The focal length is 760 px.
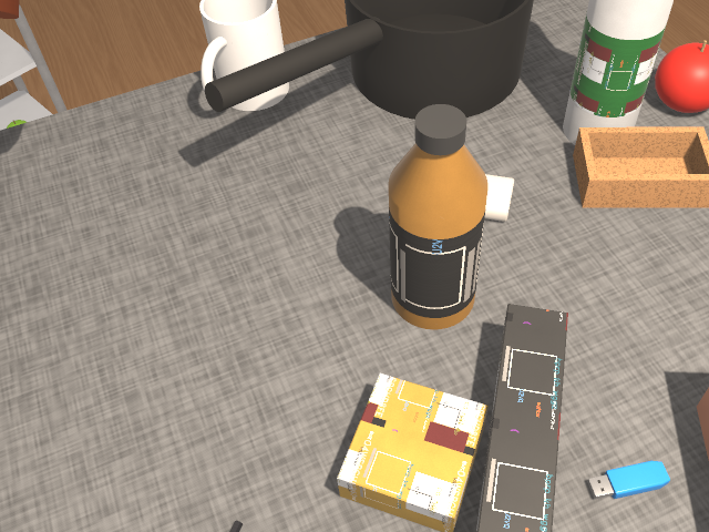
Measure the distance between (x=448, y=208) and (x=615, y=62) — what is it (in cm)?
22.8

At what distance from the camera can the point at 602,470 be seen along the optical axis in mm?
484

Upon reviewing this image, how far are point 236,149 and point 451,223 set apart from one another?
0.288 m

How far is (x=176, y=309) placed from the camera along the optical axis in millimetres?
581

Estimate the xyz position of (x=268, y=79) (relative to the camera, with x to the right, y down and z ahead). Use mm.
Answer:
(-64, -139, 570)

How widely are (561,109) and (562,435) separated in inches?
12.83

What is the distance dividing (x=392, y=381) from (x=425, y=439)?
0.149 feet

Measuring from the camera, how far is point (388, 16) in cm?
77.9

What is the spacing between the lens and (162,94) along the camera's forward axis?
741 millimetres

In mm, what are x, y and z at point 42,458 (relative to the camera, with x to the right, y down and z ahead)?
(-208, 128, 511)

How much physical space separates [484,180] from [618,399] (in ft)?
0.583

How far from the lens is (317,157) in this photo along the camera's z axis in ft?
2.214

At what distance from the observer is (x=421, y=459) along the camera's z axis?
1.520 feet

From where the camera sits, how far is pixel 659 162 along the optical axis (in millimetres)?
645

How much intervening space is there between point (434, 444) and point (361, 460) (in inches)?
1.81

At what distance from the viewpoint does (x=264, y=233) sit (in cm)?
62.4

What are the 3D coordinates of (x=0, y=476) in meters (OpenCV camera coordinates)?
(-0.233, 0.138, 0.505)

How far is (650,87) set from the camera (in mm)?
710
